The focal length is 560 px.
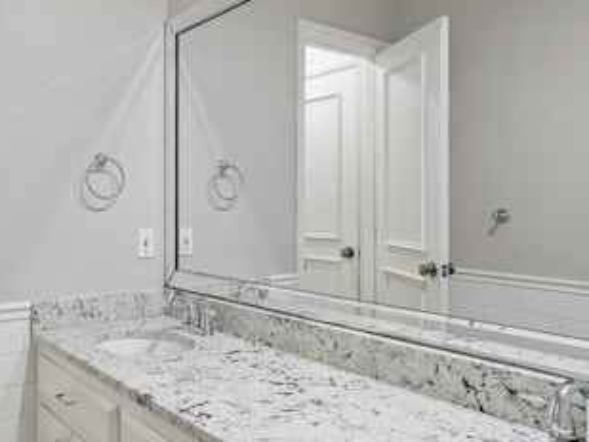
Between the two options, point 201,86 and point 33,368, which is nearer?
point 33,368

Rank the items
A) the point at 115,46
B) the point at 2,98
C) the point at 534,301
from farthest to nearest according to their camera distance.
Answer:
the point at 115,46
the point at 2,98
the point at 534,301

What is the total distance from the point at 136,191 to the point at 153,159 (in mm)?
156

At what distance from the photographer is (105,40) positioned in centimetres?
203

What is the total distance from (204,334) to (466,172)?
1.02 meters

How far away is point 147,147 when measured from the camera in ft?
7.11

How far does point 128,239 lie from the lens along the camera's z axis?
212 centimetres

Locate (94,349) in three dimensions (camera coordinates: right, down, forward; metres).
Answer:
(-0.62, 0.40, 1.63)

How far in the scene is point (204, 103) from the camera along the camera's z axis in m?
2.17

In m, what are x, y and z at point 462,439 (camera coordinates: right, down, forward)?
(0.30, 0.41, 1.16)

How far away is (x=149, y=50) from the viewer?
85.7 inches

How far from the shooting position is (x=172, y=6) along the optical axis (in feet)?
7.22

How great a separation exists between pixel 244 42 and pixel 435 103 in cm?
83

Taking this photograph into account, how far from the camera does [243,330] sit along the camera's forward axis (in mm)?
1925

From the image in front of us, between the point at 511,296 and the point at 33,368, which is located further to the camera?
the point at 33,368

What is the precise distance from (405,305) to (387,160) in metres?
0.39

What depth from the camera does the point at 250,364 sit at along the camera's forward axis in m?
1.60

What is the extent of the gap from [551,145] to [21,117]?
5.14 feet

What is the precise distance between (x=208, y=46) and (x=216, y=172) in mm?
494

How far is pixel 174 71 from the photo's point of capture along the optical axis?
7.33 feet

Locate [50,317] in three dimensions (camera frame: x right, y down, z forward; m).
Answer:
(-0.87, 0.35, 1.87)

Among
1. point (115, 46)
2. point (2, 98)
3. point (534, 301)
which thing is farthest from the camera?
point (115, 46)

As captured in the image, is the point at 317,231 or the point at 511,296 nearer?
the point at 511,296
